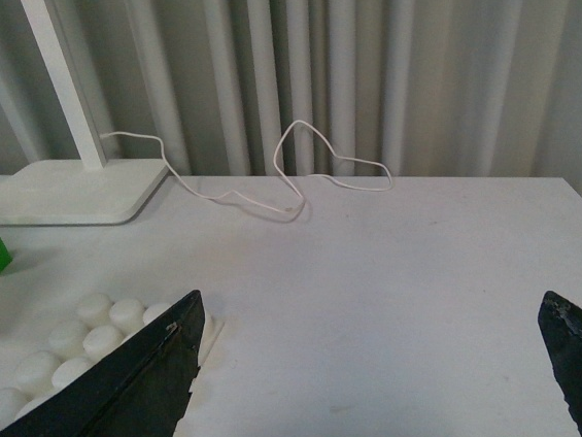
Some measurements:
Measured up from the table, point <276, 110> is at 9.2 cm.
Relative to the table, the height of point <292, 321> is 0.0 cm.
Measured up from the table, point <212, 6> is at 22.4 cm.
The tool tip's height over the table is 20.1 cm.
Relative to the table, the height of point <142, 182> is 1.8 cm.
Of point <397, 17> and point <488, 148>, point <397, 17> is higher.
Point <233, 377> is 0.0 cm above the table.
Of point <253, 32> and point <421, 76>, point <421, 76> is lower.
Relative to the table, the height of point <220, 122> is 6.2 cm.
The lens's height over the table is 27.2 cm.
